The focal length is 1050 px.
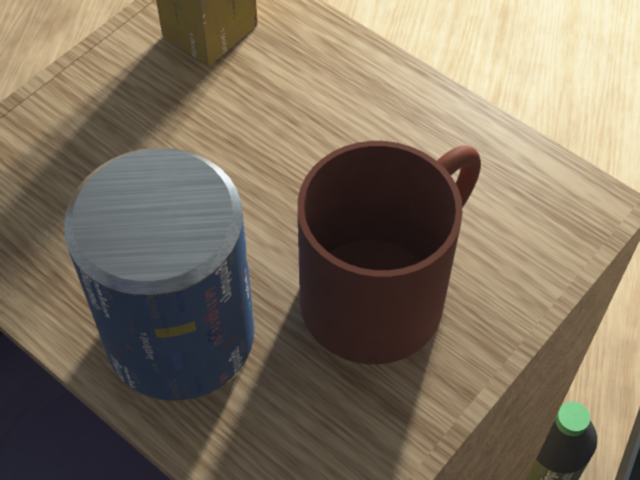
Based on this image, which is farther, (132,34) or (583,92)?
(583,92)

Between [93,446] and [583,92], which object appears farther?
[583,92]

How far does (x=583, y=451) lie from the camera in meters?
1.013

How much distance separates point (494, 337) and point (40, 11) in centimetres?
114.6

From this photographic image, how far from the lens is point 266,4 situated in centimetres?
65.4

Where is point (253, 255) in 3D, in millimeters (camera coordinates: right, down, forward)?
(-35, 8, 554)

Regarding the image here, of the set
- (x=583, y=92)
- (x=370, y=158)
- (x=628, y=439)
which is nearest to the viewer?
(x=370, y=158)

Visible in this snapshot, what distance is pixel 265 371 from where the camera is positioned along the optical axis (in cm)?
51.8

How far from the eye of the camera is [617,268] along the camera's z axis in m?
0.589

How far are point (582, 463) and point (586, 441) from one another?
0.024 meters

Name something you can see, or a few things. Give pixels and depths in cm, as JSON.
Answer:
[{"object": "can", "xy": [164, 270], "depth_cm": 42.0}, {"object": "mug", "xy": [380, 230], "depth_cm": 54.6}]

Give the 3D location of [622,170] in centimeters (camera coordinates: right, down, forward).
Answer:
(38.7, -8.9, 134.8)

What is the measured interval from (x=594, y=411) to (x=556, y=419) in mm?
185

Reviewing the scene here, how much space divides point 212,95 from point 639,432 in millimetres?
664

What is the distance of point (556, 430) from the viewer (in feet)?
3.306

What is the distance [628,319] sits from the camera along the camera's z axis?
4.038 ft

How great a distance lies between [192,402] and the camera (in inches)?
20.03

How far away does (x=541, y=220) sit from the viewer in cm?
56.7
